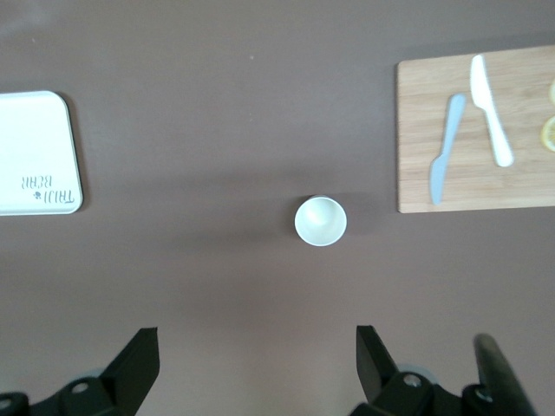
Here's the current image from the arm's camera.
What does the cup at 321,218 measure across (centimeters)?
8.2 cm

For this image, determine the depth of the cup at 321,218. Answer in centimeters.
56.6 cm

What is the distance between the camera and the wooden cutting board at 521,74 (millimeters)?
498 mm

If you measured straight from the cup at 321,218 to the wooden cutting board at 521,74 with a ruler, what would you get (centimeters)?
37.1 cm

